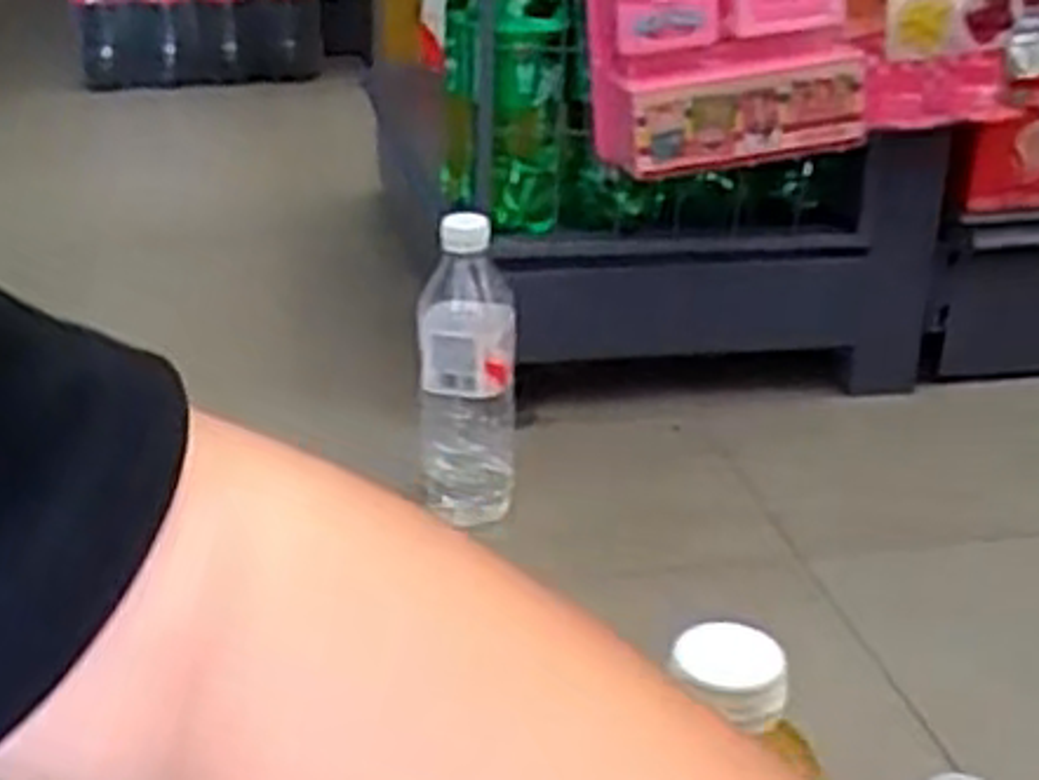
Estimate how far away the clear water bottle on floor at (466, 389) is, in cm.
97.8
